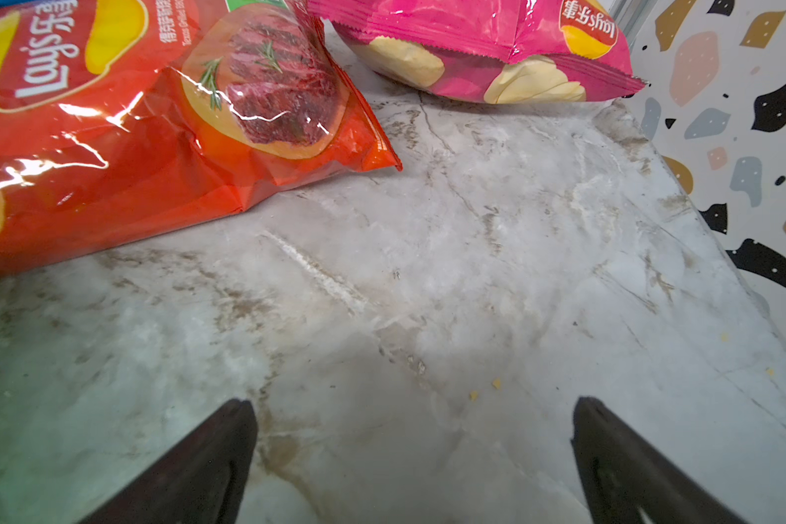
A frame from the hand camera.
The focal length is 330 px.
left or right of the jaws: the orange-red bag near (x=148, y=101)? left
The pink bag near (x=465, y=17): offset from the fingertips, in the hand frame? 2.6 cm to the right, then 10.1 cm up, then 14.3 cm forward
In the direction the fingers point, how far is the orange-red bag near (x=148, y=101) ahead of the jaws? 8.0 cm
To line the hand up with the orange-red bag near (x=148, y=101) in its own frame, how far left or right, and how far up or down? 11.1 cm to the left, then 6.9 cm up
